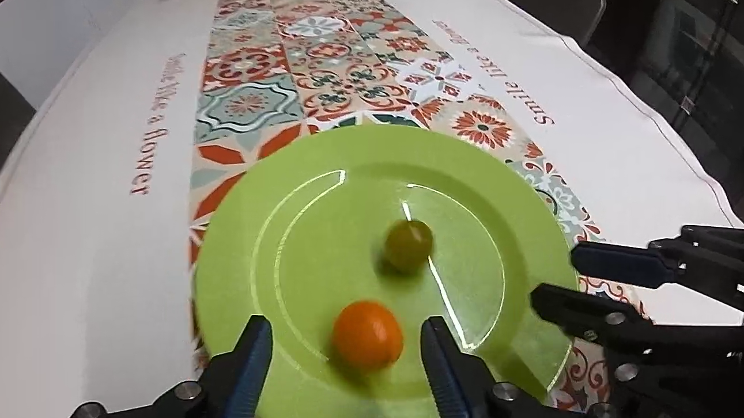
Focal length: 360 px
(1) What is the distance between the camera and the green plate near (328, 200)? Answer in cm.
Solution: Looks like 22.7 cm.
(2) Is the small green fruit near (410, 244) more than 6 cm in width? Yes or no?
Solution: no
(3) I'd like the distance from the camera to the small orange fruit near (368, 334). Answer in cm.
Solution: Estimated at 14.9 cm.
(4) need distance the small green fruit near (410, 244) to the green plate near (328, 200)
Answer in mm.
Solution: I get 68 mm.
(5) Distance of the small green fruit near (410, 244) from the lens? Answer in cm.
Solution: About 18.5 cm.
